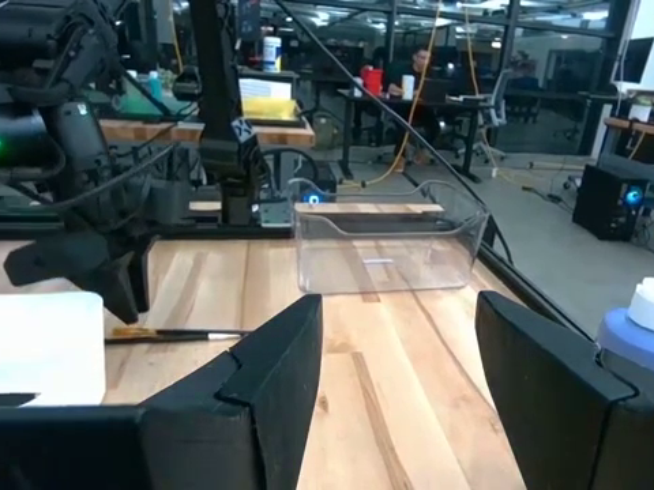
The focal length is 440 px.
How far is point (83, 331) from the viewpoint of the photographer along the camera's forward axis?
393 millimetres

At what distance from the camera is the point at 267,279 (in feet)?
1.97

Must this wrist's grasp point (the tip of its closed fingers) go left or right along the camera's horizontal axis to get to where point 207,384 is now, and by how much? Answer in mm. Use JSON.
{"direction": "left", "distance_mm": 38}

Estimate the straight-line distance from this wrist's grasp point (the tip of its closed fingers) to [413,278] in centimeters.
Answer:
47.4

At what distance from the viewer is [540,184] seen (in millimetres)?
4188

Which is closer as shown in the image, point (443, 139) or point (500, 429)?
point (500, 429)

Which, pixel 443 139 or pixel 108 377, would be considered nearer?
pixel 108 377

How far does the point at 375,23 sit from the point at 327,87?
70.0 centimetres

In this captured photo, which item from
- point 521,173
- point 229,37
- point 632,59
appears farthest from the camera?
point 521,173

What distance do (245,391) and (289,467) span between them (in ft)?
0.09

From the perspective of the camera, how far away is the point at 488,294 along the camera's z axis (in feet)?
0.33

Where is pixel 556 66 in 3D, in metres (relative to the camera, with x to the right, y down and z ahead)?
(2.283, -1.785, 4.180)

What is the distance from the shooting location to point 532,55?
417.8 centimetres

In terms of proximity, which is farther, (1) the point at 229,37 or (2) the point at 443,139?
(2) the point at 443,139

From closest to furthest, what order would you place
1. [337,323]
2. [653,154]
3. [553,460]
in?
[553,460] → [337,323] → [653,154]

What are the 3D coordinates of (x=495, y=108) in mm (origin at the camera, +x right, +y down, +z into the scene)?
(1581, -1286, 4014)

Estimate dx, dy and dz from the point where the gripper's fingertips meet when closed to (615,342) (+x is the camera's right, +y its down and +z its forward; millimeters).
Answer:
(152, 40, 141)

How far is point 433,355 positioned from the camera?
453 mm

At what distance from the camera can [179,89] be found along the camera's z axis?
1.78 metres

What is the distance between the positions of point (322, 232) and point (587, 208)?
3.39 metres

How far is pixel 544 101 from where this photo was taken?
169.38 inches

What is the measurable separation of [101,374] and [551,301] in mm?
495

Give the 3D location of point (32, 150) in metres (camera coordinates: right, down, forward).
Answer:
(-0.221, -0.071, 0.354)

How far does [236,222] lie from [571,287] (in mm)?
2265

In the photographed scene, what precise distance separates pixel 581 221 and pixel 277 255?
11.059ft

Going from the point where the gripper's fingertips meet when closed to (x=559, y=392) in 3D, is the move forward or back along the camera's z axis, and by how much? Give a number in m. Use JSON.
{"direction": "back", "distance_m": 0.041}

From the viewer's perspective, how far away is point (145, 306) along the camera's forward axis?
45.6 cm
